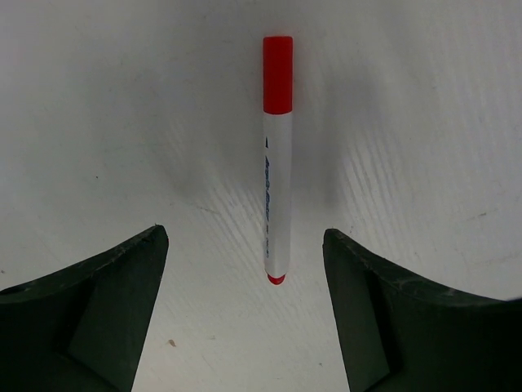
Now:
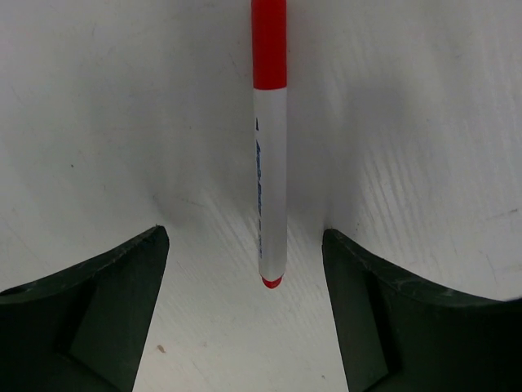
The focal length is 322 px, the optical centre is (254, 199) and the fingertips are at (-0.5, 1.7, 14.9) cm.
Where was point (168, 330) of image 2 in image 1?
[179, 325]
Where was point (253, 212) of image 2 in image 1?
[260, 217]
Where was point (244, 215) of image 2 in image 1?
[252, 219]
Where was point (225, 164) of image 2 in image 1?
[237, 176]
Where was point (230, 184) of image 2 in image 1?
[240, 193]
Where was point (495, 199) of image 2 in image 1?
[467, 205]
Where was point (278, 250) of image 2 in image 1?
[283, 250]
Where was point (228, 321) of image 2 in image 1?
[235, 315]
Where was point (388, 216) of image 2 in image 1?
[378, 220]
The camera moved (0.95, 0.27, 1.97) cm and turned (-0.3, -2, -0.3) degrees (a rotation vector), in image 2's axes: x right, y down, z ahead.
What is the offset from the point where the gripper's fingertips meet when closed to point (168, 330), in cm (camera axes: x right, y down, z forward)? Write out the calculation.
Same point in image 1: (179, 325)
Lens distortion: small
Corrected for the turn = (179, 325) rotated by (0.3, 2, 0.3) degrees = (190, 322)
Disparity in x = 190 - 168 = 22 px
Pixels from centre = 190 - 254 = -64 px
Depth = (focal length · move right - pixels from centre · move ahead) / disparity = (322 · 0.95 - (-64) · 1.97) / 22 = (305.9 - (-126.08)) / 22 = 431.98 / 22 = 19.6 cm
Right of the camera = (x - centre x) · depth / focal length = (168 - 254) · 19.6 / 322 = -5.2 cm
Down from the camera = (y - centre y) · depth / focal length = (330 - 199) · 19.6 / 322 = 8.0 cm
Offset = (right, down, depth) - fingertips = (-5.2, 8.0, 19.6) - (-0.5, 1.7, 14.9) = (-4.7, 6.3, 4.7) cm
Between the fingers? no
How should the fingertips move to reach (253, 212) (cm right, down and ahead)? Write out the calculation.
Same point in image 1: (260, 217)
Lens distortion: small
Corrected for the turn = (260, 217) rotated by (0.3, 2, 0.3) degrees = (271, 215)
Disparity in x = 271 - 253 = 18 px
Pixels from centre = 271 - 254 = 17 px
Depth = (focal length · move right - pixels from centre · move ahead) / disparity = (322 · 0.95 - 17 · 1.97) / 18 = (305.9 - 33.49) / 18 = 272.41 / 18 = 15.1 cm
Right of the camera = (x - centre x) · depth / focal length = (253 - 254) · 15.1 / 322 = 0.0 cm
Down from the camera = (y - centre y) · depth / focal length = (212 - 199) · 15.1 / 322 = 0.6 cm
Offset = (right, down, depth) - fingertips = (0.0, 0.6, 15.1) - (-0.5, 1.7, 14.9) = (0.5, -1.1, 0.2) cm
Between the fingers? maybe
